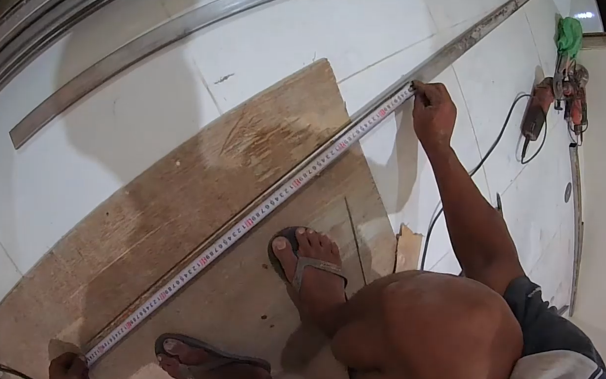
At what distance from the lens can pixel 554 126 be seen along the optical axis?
2.748 ft

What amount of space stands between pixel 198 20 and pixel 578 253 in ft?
6.792

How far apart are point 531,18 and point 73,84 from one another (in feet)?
4.151

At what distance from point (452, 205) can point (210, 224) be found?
15.40 inches

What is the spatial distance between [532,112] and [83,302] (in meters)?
1.238

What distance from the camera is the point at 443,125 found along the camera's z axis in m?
0.478

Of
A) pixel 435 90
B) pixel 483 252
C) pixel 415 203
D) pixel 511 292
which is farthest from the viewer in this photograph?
pixel 415 203

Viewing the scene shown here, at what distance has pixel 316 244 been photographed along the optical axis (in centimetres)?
52.2

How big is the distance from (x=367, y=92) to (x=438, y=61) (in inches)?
7.90

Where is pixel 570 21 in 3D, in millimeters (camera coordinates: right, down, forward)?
(1072, -670, 708)

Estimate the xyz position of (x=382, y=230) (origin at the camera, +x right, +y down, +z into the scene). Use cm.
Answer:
(16.2, 8.4, 60.4)

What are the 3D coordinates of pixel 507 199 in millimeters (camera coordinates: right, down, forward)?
(619, 37, 771)

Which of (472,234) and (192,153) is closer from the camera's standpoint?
(472,234)

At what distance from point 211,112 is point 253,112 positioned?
0.221ft

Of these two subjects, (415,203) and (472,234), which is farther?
(415,203)

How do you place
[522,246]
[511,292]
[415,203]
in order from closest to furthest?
[511,292] < [415,203] < [522,246]

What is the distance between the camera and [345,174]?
54.5 centimetres

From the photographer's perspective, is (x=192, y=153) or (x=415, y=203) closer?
(x=192, y=153)

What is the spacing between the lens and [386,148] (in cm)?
57.1

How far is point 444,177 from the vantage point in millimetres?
467

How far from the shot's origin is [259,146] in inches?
18.99

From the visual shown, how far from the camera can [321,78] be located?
490 millimetres

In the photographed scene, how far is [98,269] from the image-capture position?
41.8 centimetres
